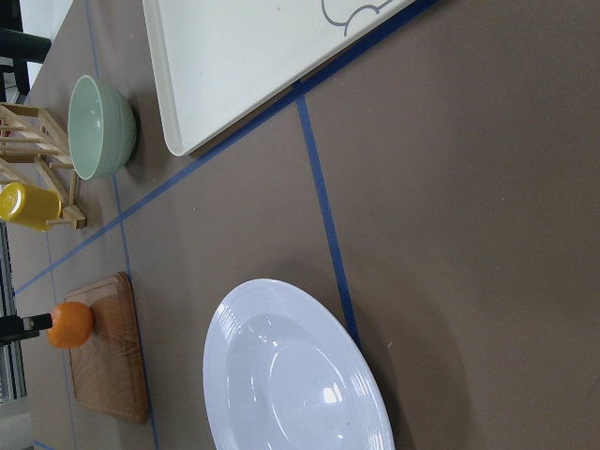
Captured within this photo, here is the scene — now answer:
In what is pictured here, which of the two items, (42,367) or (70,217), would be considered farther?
(42,367)

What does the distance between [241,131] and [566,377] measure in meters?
0.323

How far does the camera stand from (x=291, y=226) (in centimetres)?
37.6

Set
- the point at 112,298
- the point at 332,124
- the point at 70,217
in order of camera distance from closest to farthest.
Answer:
the point at 332,124 → the point at 112,298 → the point at 70,217

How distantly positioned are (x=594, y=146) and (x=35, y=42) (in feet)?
4.437

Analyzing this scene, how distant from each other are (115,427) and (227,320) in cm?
44.9

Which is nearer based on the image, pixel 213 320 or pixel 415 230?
pixel 415 230

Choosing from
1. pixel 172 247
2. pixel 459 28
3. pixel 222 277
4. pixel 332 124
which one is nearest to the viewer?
pixel 459 28

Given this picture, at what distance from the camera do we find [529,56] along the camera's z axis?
233 millimetres

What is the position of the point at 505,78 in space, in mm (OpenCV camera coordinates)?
(115, -81, 242)

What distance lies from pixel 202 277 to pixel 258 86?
218 millimetres

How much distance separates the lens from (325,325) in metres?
0.307

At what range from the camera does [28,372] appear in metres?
1.124

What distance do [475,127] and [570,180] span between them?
60 millimetres

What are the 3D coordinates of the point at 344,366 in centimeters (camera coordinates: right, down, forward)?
(3.1, 9.9, 29.9)

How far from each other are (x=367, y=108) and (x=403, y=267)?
0.116 m

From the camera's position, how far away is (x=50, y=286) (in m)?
0.937

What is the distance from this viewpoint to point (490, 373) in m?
0.258

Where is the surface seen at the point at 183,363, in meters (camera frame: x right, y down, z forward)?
(-0.142, 0.170, 0.526)

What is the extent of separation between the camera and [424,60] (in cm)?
27.7

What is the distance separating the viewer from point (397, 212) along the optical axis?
0.978 ft

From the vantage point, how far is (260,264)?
0.410m
